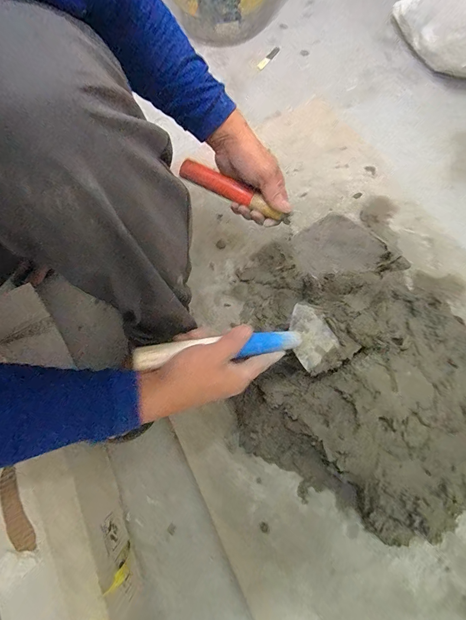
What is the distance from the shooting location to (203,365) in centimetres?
32.2

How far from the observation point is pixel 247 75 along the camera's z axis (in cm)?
82.4

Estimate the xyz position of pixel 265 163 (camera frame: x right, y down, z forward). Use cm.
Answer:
(4.2, -19.8, 41.6)

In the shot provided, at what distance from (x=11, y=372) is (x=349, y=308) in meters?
0.420

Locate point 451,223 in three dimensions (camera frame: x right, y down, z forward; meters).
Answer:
(0.461, -0.186, 0.685)

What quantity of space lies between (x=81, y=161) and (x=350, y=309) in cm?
40.2

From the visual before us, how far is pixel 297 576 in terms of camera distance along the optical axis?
48.1cm

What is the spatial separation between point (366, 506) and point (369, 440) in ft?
0.312

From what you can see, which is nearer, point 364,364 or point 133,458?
point 364,364

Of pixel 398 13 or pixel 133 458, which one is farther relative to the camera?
pixel 398 13

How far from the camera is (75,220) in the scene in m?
0.162

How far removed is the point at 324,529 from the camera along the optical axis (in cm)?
49.6

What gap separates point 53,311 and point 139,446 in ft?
1.028

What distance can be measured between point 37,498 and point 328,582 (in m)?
0.422

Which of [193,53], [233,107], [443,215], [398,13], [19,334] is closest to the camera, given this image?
[193,53]

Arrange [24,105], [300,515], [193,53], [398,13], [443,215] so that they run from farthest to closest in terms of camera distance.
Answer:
[398,13], [443,215], [300,515], [193,53], [24,105]

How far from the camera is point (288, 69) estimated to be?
85.6 centimetres

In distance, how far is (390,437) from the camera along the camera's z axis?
1.512 ft

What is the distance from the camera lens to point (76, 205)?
0.155 meters

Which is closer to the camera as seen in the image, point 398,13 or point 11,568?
point 11,568

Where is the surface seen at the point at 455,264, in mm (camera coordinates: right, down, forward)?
(429, -90, 630)

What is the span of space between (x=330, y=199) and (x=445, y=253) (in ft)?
0.804

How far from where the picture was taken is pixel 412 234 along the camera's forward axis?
0.649m
